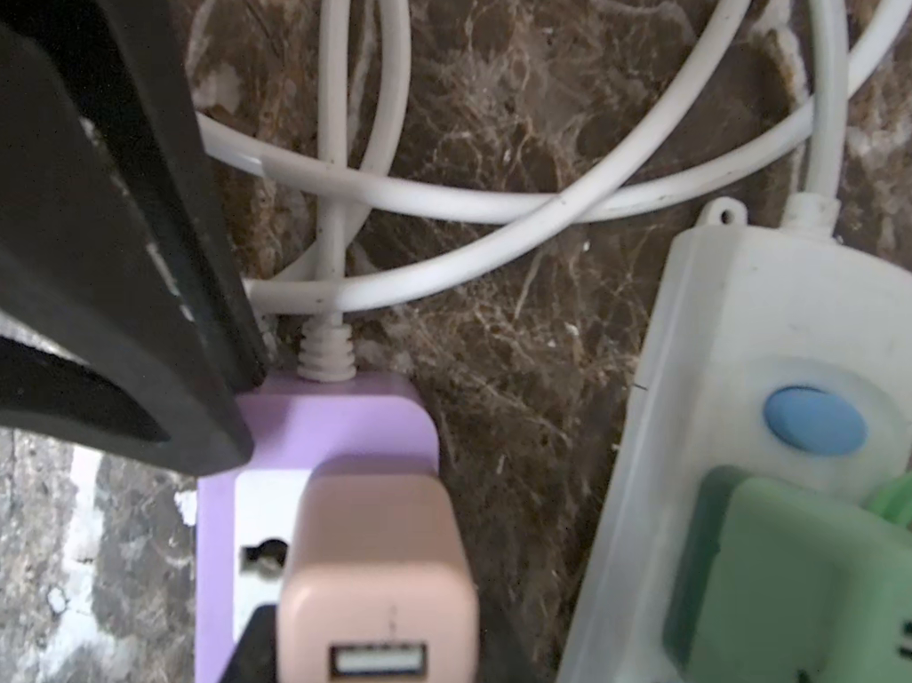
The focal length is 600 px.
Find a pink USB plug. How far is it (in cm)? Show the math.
Pixel: (376, 603)
Endpoints: (277, 645), (477, 645)
Size in pixels = 477 - 277 = 200 px
Physical size: about 2.5 cm
Distance = focal length * physical size / size in pixels = 600 * 2.5 / 200 = 7.5 cm
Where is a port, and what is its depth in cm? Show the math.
Pixel: (358, 659)
Endpoints: (329, 662), (425, 660)
Size in pixels = sqrt((425 - 329)^2 + (662 - 660)^2) = 96 px
Physical size: about 1.2 cm
Distance = focal length * physical size / size in pixels = 600 * 1.2 / 96 = 7.5 cm
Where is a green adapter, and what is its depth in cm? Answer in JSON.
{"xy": [851, 647], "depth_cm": 8.3}
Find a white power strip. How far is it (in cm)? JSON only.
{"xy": [797, 333], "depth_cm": 12.6}
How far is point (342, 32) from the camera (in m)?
0.14
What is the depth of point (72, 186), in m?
0.07
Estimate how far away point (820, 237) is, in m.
0.14
